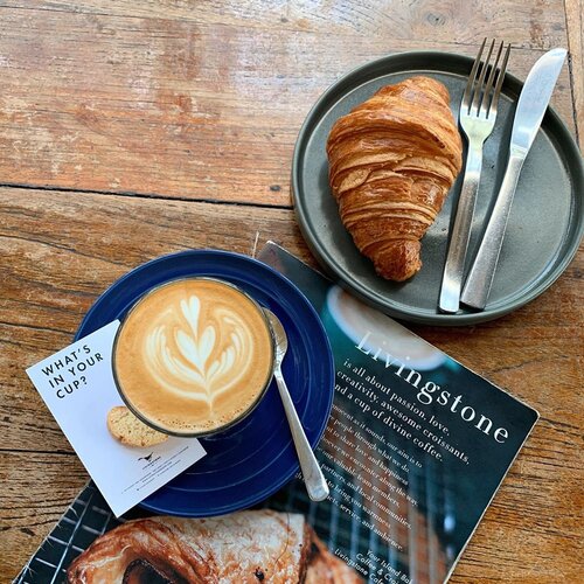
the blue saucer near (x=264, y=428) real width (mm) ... 162
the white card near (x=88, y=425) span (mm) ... 106
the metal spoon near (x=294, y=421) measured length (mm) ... 124
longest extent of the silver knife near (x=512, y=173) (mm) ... 189
